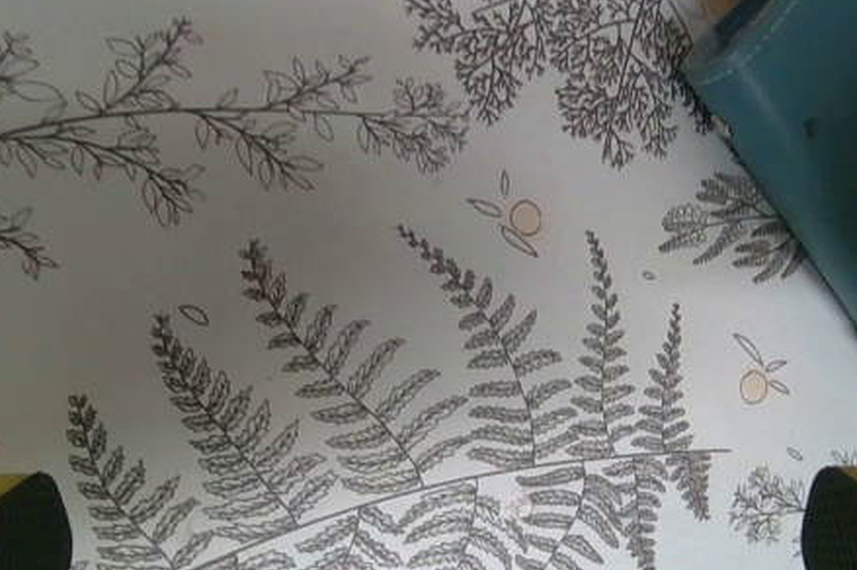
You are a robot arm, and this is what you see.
L/R of the teal wallet @ (844, 75) w.r.t. gripper - Right
the teal wallet @ (844, 75) depth along approach from the gripper tips - 9.4 centimetres
